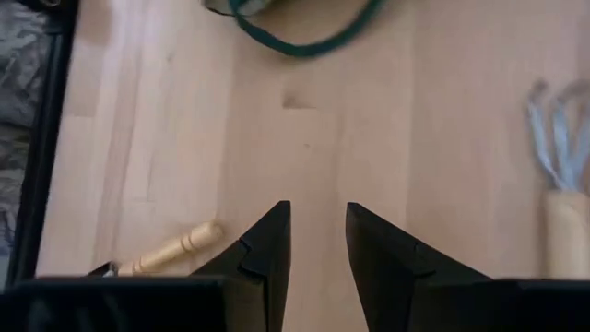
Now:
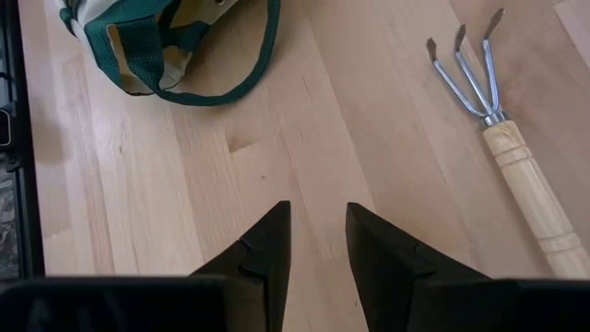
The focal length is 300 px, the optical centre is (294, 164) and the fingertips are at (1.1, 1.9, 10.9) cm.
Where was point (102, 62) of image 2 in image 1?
out of view
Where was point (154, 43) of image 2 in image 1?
out of view
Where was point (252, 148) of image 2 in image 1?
[307, 111]
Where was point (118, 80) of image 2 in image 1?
out of view
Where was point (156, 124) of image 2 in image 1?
[215, 47]
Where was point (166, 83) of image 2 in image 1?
[245, 10]
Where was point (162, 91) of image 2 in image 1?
[239, 17]
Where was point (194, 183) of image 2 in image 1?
[235, 124]
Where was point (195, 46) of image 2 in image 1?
out of view
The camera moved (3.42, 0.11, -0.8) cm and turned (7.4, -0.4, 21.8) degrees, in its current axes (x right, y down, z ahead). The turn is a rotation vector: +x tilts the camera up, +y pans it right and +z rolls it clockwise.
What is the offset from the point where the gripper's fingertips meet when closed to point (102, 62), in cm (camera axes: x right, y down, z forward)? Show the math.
Match in image 1: out of view, so can't triangulate
Estimated depth ~ 20.7 cm
Right of the camera ~ -13.4 cm
Down from the camera ~ -7.1 cm
Offset = (right, down, depth) - fingertips = (-13.4, -7.1, 20.7) - (1.1, 1.9, 10.9) = (-14.5, -9.0, 9.8) cm
Between the fingers? no
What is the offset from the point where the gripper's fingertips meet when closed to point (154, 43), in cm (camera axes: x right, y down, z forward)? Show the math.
Match in image 1: out of view, so can't triangulate
Estimated depth ~ 20.5 cm
Right of the camera = (x - centre x) * depth / focal length = (154 - 294) * 20.5 / 300 = -9.6 cm
Down from the camera = (y - centre y) * depth / focal length = (43 - 164) * 20.5 / 300 = -8.3 cm
Offset = (right, down, depth) - fingertips = (-9.6, -8.3, 20.5) - (1.1, 1.9, 10.9) = (-10.7, -10.2, 9.6) cm
Between the fingers? no
